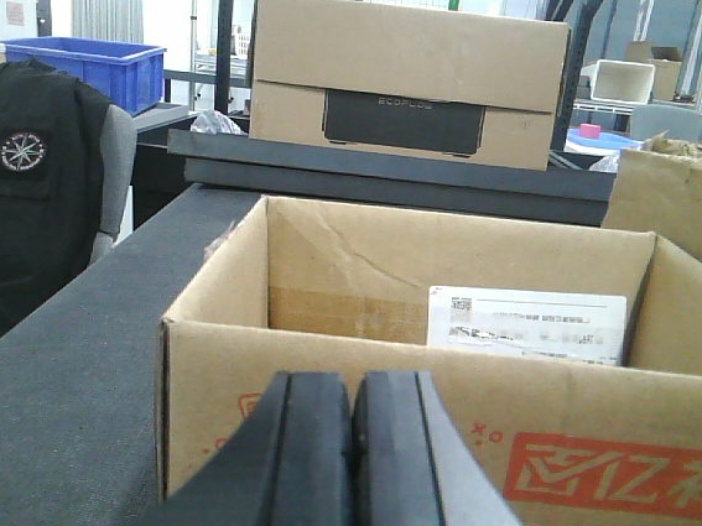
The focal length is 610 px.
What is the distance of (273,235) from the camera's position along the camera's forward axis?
0.956ft

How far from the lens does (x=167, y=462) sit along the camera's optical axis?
23.9 cm

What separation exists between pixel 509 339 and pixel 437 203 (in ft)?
1.872

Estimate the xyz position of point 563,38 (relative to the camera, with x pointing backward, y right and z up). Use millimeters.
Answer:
(-829, 289, 305)

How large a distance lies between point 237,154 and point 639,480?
2.341ft

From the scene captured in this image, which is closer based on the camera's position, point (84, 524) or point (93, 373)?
point (84, 524)

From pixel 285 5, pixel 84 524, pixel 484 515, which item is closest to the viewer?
pixel 484 515

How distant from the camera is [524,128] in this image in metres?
0.920

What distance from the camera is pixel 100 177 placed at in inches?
41.27

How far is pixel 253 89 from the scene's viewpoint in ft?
2.954

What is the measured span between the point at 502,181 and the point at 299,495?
0.861m

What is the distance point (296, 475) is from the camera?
0.253 ft

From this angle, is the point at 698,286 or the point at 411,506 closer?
the point at 411,506

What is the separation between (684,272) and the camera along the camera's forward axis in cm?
22.8

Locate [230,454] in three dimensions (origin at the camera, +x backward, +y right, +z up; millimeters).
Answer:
(-81, -16, -25)

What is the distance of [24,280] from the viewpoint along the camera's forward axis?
1.023 metres

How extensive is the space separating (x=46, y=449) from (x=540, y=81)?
31.10 inches

